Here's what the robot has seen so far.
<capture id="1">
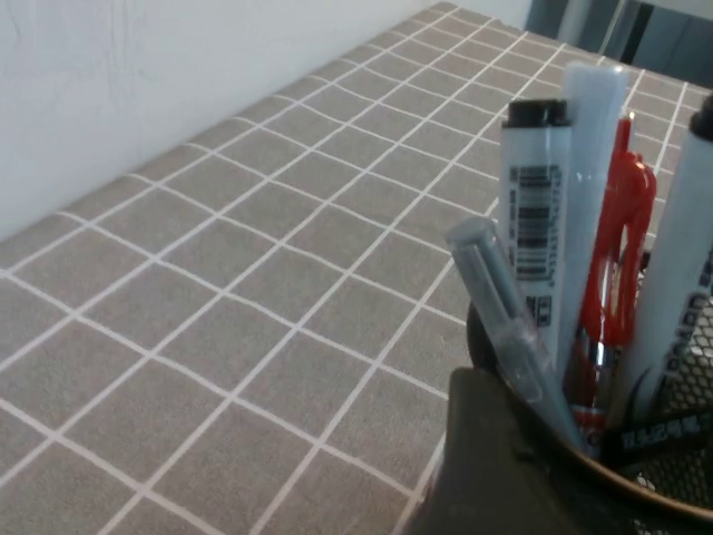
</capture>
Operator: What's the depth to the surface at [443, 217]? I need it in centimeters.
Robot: It's about 37.5 cm away.
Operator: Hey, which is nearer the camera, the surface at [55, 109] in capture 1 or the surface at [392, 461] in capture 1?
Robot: The nearer one is the surface at [392, 461] in capture 1.
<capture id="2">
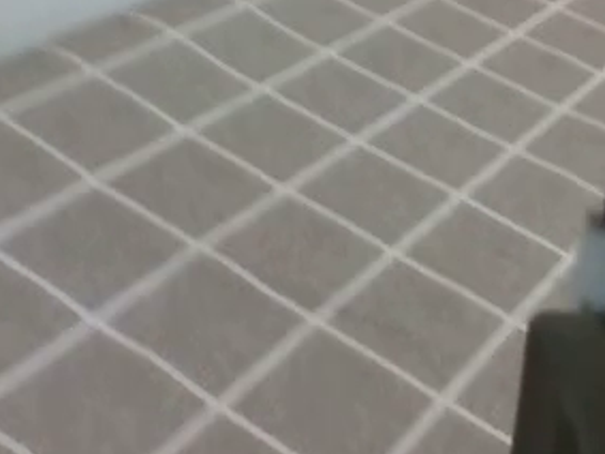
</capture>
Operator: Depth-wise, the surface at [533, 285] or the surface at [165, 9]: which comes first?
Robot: Closer: the surface at [533, 285]
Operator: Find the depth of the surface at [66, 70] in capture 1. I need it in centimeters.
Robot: Looks like 31.0 cm.
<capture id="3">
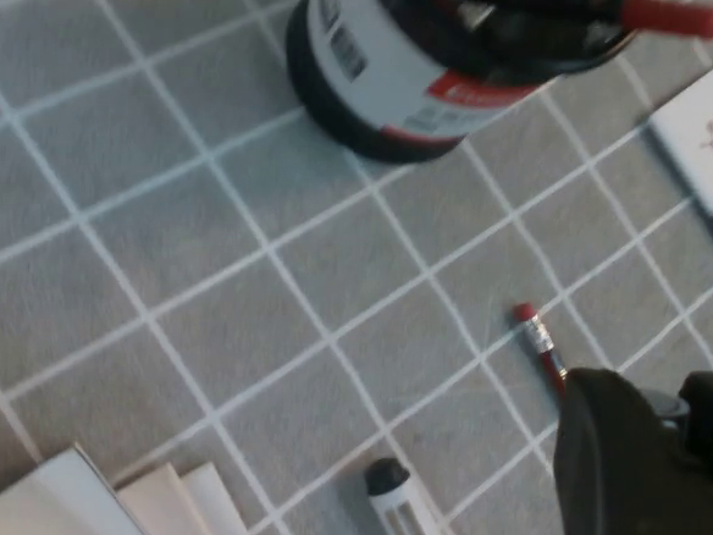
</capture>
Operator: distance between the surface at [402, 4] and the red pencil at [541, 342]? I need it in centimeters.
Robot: I get 14.3 cm.
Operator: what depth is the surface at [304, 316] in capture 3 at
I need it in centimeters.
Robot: The camera is 25.6 cm from the surface at [304, 316] in capture 3.
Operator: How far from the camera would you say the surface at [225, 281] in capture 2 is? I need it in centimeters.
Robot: That's 35.0 cm.
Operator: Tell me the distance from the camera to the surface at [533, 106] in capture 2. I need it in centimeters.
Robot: The surface at [533, 106] in capture 2 sits about 48.8 cm away.
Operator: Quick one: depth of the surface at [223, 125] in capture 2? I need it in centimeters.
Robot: The camera is 41.5 cm from the surface at [223, 125] in capture 2.
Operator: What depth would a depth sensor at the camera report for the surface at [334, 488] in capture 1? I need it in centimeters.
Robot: Around 23.2 cm.
